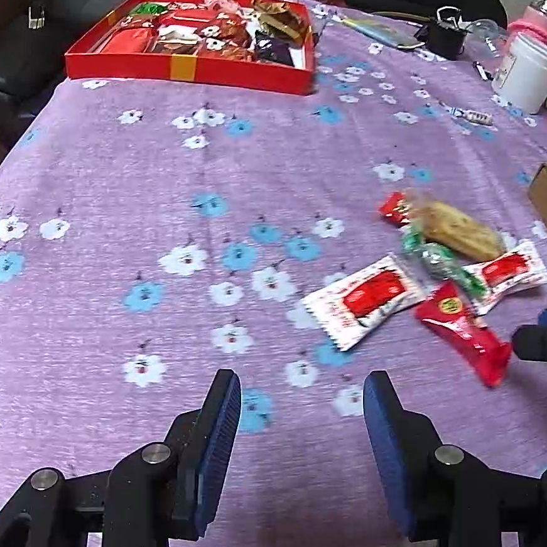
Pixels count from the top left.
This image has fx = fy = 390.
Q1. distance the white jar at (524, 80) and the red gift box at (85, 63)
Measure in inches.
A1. 22.0

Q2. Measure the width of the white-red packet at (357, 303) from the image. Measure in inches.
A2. 1.4

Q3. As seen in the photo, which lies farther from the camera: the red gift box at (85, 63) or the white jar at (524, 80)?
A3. white jar

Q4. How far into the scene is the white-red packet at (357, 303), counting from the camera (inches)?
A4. 8.6

